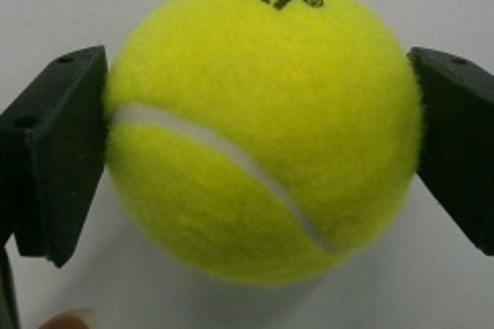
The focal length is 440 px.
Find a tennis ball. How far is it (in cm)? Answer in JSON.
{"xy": [265, 112], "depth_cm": 7.5}
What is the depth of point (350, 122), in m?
0.08
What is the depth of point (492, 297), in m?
0.12
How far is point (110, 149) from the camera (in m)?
0.09
